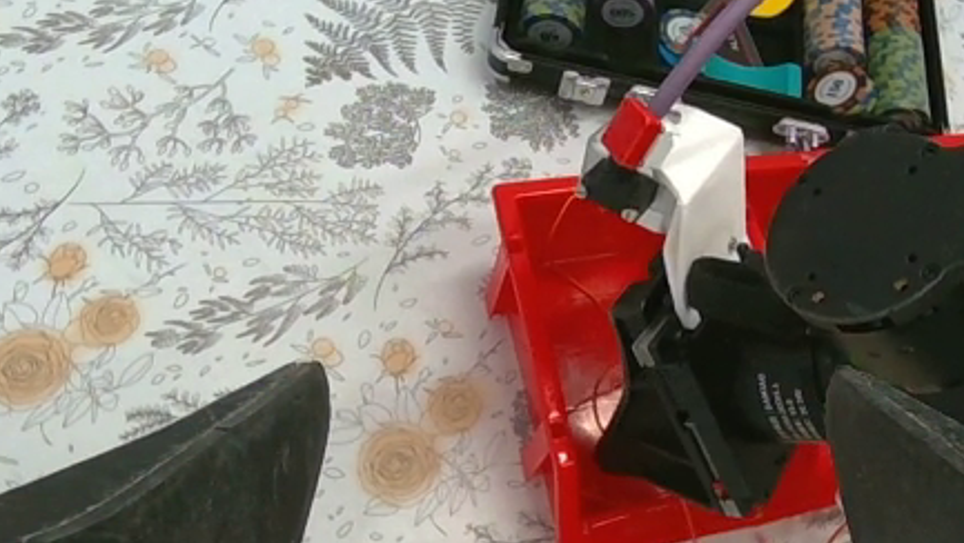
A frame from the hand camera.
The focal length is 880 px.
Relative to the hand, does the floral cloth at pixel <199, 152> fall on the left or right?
Left

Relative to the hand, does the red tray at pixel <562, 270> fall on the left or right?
Left

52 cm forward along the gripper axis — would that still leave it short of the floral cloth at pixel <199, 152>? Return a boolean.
False

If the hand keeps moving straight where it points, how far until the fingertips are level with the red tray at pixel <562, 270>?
239 mm

